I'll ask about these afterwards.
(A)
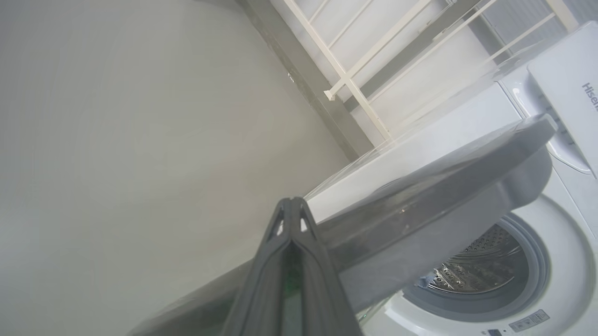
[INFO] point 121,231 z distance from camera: 48.2 centimetres.
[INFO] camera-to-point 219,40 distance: 89.7 centimetres.
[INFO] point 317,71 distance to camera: 107.4 centimetres.
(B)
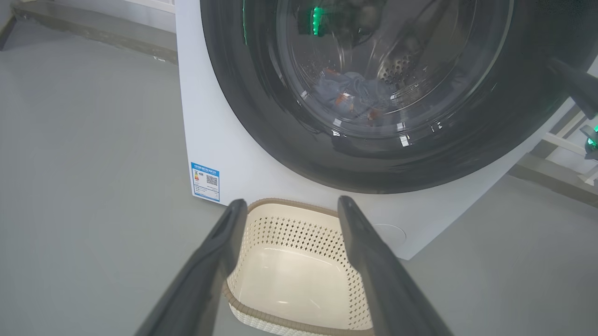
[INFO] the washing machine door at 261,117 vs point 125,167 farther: Point 125,167.
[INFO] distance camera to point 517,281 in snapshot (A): 43.2 centimetres.
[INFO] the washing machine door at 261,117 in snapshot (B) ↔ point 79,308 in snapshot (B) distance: 42.0 centimetres.
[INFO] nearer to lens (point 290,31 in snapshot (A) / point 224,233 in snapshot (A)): Point 224,233 in snapshot (A).
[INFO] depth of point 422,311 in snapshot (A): 55.0 centimetres.
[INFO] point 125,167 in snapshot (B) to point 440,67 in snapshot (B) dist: 68.9 centimetres.
